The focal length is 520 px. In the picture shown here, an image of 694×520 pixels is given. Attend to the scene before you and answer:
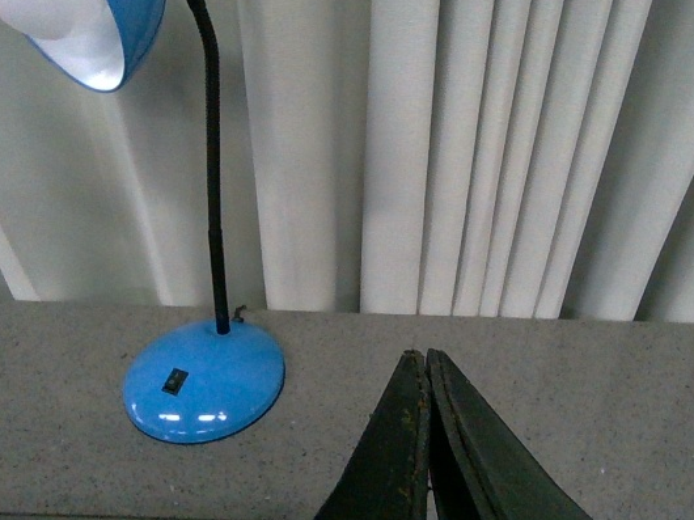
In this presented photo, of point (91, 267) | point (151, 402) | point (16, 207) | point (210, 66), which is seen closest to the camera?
point (210, 66)

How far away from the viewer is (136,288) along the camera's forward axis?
603mm

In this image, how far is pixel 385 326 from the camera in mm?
538

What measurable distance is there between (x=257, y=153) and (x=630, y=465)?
0.401 meters

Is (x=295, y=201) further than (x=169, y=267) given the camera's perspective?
No

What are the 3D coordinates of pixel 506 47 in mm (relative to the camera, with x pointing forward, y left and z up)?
(378, -118, 158)

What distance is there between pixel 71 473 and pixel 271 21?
14.57 inches

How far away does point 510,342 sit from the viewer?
20.33 inches

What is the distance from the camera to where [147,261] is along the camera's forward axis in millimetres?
551

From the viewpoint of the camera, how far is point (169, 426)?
0.421 meters

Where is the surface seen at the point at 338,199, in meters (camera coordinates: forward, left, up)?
(0.507, 0.008, 0.059)

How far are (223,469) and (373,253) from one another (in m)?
0.235

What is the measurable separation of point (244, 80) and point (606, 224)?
0.370 meters

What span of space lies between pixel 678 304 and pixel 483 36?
14.59 inches

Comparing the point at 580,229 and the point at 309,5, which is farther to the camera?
the point at 580,229

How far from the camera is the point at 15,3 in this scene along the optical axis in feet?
0.851

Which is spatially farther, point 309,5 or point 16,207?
point 16,207

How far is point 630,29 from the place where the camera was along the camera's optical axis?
36.6 cm

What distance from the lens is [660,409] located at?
445 mm

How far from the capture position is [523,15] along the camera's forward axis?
364mm

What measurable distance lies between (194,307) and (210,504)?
0.776 feet

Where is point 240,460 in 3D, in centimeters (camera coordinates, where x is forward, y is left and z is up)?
(41.0, 8.2, -15.5)

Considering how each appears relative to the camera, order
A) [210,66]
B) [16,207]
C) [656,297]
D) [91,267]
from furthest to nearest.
[91,267] → [656,297] → [16,207] → [210,66]
